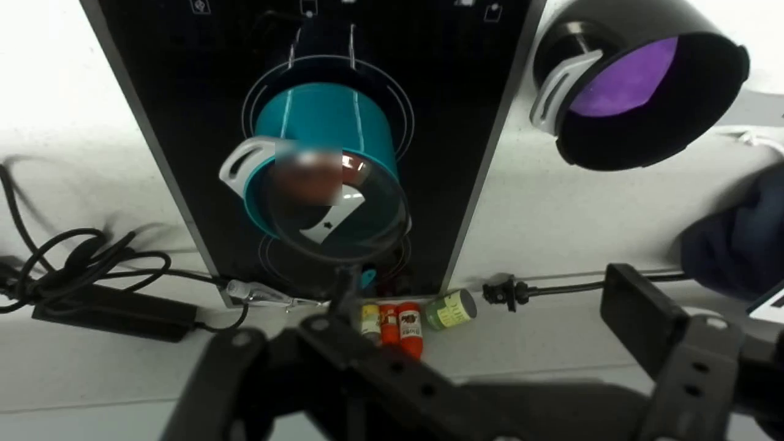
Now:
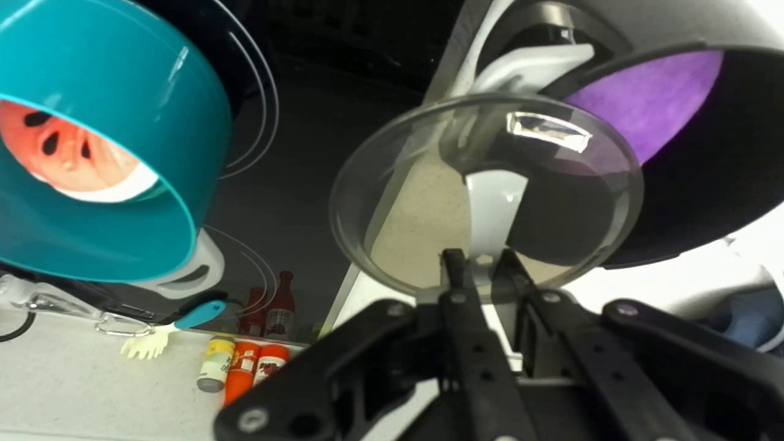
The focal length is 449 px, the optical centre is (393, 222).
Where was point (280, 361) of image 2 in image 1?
[415, 312]
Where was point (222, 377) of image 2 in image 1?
[378, 330]
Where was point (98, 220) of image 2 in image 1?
hidden
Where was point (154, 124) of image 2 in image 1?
[379, 145]
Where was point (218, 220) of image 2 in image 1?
hidden
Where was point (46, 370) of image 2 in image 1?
hidden
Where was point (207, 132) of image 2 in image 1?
[391, 145]
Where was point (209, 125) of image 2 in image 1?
[390, 141]
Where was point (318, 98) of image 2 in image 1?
[438, 110]
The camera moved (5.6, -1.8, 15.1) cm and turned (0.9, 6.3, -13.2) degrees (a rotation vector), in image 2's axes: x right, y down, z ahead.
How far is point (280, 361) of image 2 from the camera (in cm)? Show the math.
Same point in image 1: (415, 312)
Lens distortion: small
Corrected for the turn = (415, 312) rotated by (-0.9, -6.3, 13.2) degrees = (344, 317)
Parallax in x = 344 - 280 = 64 px
Pixels from centre = 344 - 393 = -49 px
Depth = (focal length * move right - pixels from centre * move ahead) / parallax = (449 * 5.6 - (-49) * 15.1) / 64 = (2514.4 - (-739.9)) / 64 = 3254.3 / 64 = 50.8 cm
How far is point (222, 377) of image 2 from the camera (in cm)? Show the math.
Same point in image 1: (378, 330)
Lens distortion: small
Corrected for the turn = (378, 330) rotated by (-0.9, -6.3, 13.2) degrees = (303, 327)
Parallax in x = 303 - 222 = 81 px
Pixels from centre = 303 - 393 = -90 px
Depth = (focal length * move right - pixels from centre * move ahead) / parallax = (449 * 5.6 - (-90) * 15.1) / 81 = (2514.4 - (-1359)) / 81 = 3873.4 / 81 = 47.8 cm
